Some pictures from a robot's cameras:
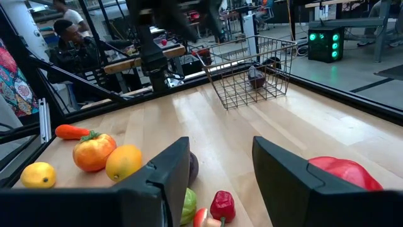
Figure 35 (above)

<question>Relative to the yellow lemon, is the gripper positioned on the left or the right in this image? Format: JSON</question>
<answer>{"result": "right"}</answer>
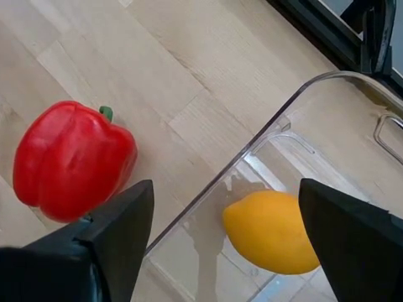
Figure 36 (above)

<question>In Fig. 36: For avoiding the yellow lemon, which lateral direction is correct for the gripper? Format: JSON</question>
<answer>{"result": "left"}</answer>
